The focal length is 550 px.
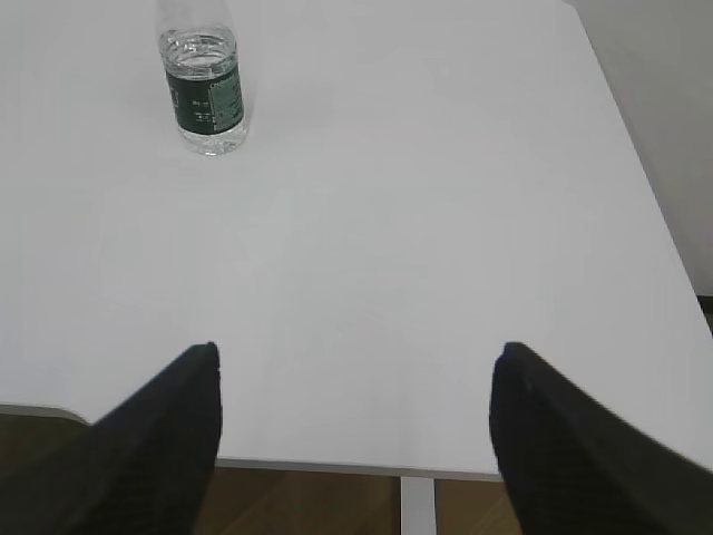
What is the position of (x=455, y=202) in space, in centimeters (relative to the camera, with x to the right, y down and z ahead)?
(8.3, -3.9, 47.2)

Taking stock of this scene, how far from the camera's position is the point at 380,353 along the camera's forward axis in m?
0.375

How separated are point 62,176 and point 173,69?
13.2 centimetres

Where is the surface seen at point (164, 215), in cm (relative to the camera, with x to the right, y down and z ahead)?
(-15.6, -2.5, 43.9)

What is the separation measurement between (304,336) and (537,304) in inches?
6.90

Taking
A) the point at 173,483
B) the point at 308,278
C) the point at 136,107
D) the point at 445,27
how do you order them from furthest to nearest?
the point at 445,27
the point at 136,107
the point at 308,278
the point at 173,483

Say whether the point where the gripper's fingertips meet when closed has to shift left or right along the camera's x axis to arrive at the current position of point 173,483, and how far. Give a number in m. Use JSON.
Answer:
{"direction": "left", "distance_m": 0.029}

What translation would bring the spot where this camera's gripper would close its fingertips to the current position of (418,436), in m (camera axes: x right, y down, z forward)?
(0.038, 0.092, 0.220)

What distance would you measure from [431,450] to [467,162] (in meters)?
0.271

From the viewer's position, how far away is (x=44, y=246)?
1.340 feet

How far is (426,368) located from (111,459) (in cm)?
31.1

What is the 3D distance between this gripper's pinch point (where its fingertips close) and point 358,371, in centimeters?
25.1

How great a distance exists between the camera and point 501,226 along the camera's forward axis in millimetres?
459

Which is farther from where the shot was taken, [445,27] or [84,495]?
[445,27]

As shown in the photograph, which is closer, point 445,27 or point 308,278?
point 308,278

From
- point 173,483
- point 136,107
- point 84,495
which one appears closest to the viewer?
point 84,495

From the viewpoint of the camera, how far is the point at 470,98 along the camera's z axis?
22.31 inches

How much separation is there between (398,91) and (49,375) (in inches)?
15.77

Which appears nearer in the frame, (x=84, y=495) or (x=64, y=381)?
(x=84, y=495)

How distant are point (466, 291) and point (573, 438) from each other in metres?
0.335

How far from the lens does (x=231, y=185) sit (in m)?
0.465

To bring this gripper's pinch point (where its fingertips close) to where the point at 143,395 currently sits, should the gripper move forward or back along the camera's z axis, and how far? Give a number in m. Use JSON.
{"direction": "back", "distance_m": 0.029}

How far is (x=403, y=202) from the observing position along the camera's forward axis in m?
0.468

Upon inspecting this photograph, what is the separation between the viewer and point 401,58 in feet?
1.974

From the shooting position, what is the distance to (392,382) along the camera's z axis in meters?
0.362

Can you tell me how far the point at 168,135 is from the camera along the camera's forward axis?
0.496 meters

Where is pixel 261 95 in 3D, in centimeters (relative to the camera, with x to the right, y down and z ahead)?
(-9.7, -15.1, 54.3)
